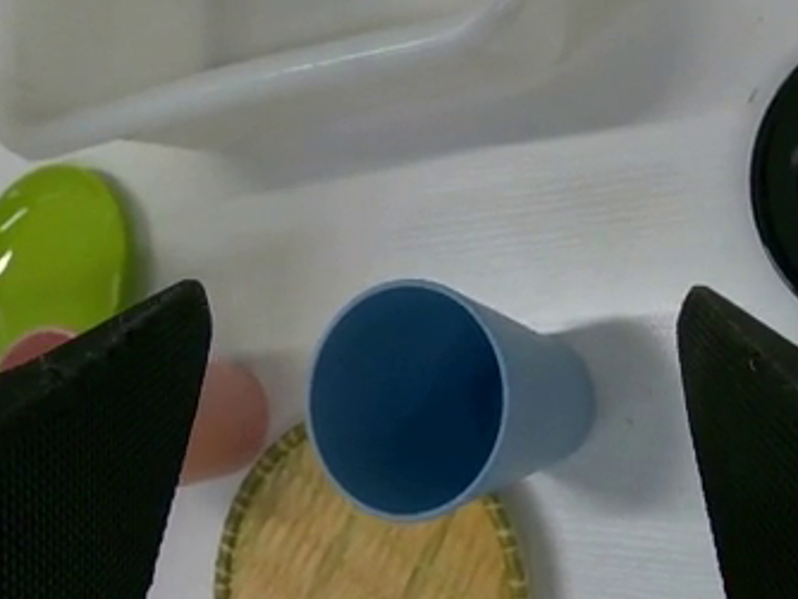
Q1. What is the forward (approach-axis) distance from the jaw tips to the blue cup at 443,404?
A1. 117 millimetres

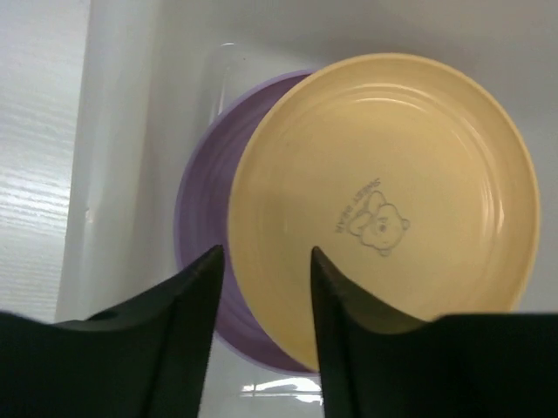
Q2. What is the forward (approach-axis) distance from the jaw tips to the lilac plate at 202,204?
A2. 50 millimetres

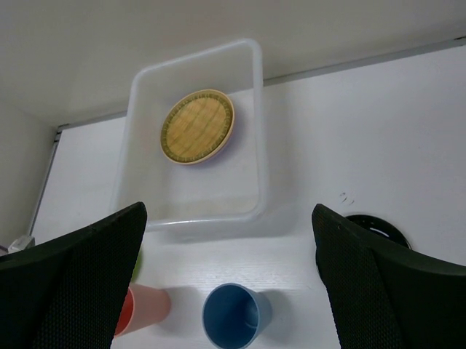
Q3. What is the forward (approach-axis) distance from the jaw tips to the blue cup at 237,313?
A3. 48 millimetres

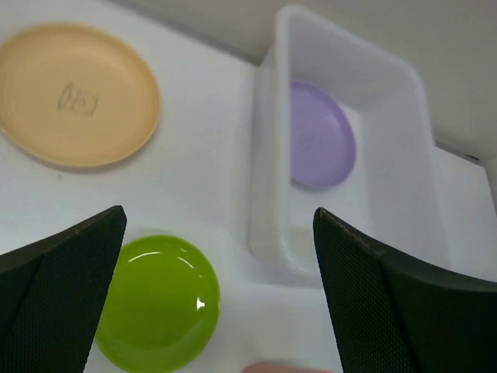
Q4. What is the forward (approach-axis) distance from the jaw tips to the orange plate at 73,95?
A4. 280 millimetres

